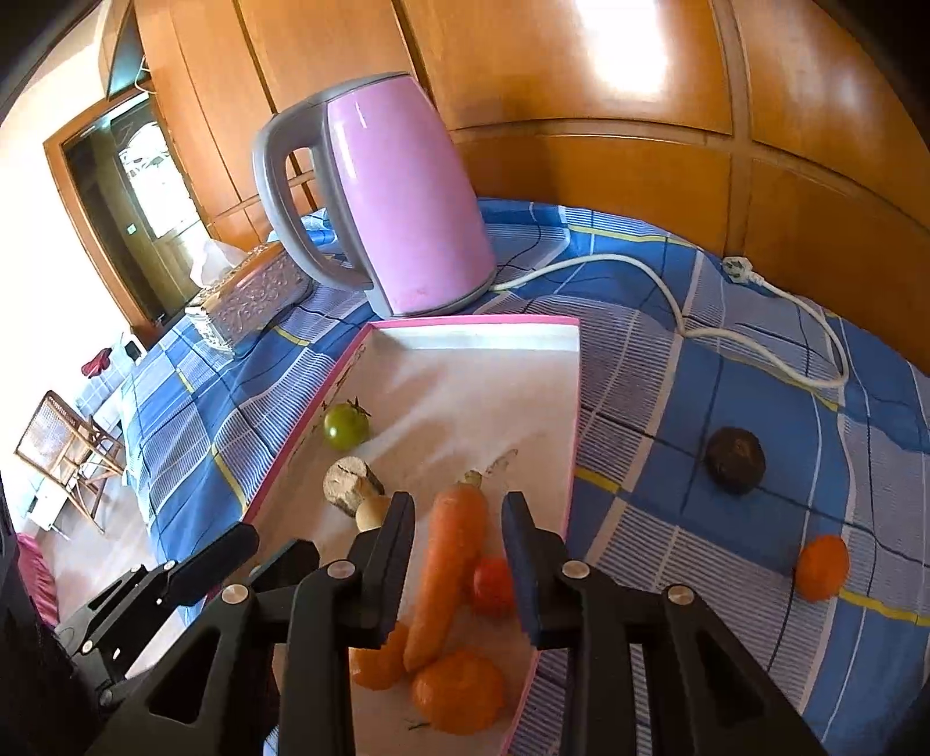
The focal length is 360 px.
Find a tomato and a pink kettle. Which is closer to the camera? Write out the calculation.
Tomato: pixel (347, 429), depth ≈ 23.3 cm
Pink kettle: pixel (401, 206), depth ≈ 25.8 cm
Comparison: 23.3 < 25.8
Answer: tomato
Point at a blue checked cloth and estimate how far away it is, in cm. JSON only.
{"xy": [208, 421], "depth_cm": 34.2}
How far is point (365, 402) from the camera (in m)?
0.276
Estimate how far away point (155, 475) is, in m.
0.294
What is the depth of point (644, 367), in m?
0.234
